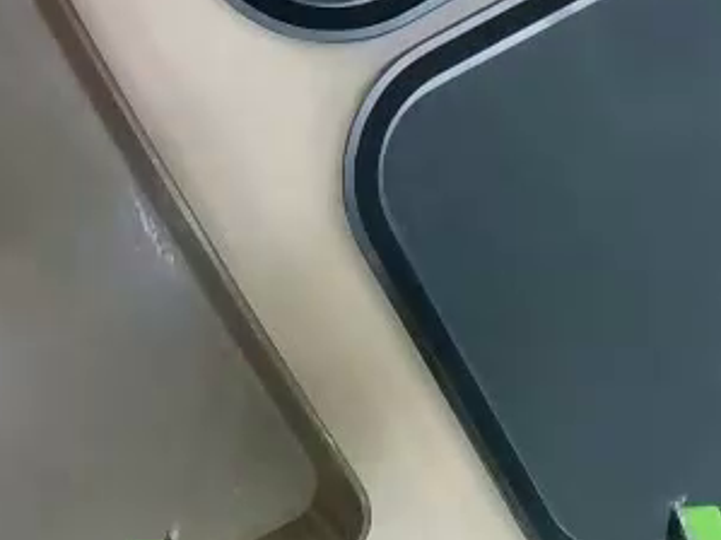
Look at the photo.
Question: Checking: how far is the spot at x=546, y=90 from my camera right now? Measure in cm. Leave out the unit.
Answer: 34

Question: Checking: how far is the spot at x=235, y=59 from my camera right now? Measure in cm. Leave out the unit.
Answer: 33

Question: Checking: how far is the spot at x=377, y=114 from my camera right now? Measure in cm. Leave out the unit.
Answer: 34

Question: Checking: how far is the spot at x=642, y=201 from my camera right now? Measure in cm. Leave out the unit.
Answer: 35

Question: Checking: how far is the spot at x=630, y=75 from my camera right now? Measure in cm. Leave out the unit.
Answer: 34

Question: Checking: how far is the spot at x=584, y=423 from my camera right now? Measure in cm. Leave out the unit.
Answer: 37

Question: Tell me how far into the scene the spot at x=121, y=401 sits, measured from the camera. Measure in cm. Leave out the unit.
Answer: 36

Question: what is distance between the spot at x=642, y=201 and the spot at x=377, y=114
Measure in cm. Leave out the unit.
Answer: 12

